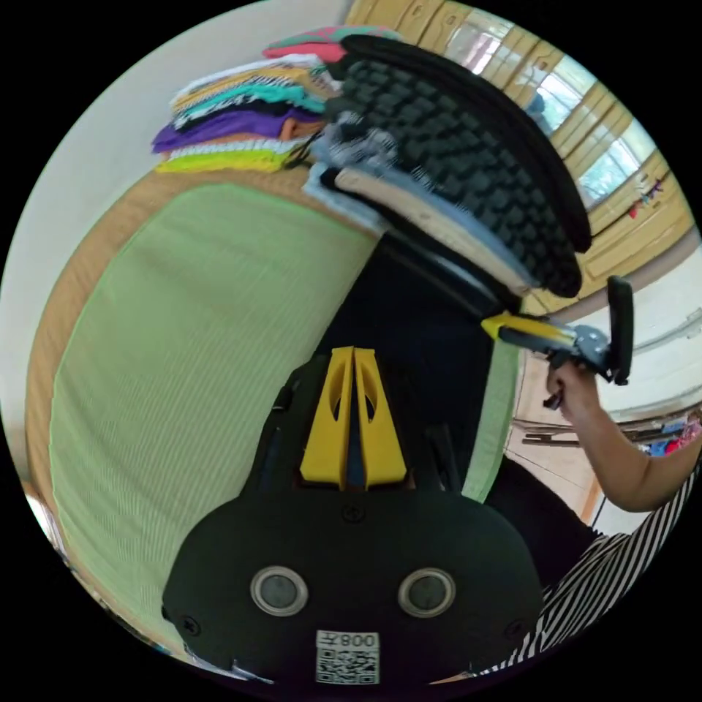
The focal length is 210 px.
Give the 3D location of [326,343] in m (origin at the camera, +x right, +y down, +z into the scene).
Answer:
(-0.039, -0.021, 0.286)

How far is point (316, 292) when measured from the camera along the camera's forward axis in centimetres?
30.4

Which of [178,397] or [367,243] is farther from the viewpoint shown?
[367,243]

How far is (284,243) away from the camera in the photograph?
12.26 inches

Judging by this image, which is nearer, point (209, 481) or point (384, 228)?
point (209, 481)

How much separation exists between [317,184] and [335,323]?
12.18 inches

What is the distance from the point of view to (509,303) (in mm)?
360

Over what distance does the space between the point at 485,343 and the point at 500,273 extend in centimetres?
15.5

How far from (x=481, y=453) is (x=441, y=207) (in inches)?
16.71

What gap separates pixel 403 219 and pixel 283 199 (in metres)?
0.25

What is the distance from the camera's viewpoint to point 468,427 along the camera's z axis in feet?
0.97

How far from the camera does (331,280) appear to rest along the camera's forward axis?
314mm

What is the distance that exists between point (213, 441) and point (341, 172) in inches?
17.85

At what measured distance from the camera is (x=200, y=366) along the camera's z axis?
244 mm

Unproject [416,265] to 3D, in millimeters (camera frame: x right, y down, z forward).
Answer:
(114, -170, 344)

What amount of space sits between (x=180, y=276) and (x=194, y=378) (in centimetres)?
17.9

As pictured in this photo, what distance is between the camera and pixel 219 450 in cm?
22.7

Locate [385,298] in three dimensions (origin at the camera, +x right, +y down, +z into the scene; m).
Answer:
(0.050, -0.094, 0.316)

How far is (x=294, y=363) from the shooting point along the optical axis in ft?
0.90

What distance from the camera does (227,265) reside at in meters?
0.28

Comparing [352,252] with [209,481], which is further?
[352,252]
